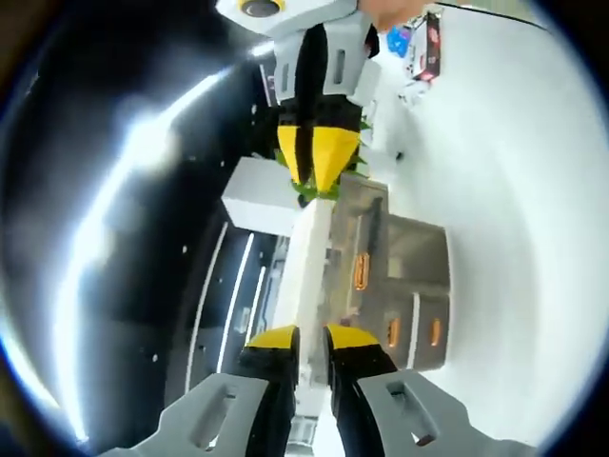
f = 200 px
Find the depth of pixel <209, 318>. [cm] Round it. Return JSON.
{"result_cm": 336}
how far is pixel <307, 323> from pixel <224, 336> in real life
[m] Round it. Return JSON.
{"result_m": 4.73}
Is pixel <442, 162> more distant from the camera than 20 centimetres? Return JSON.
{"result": true}
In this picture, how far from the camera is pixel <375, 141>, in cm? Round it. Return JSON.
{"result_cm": 81}
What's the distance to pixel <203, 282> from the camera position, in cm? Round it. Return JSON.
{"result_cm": 310}
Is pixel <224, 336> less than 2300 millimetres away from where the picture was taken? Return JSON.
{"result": false}
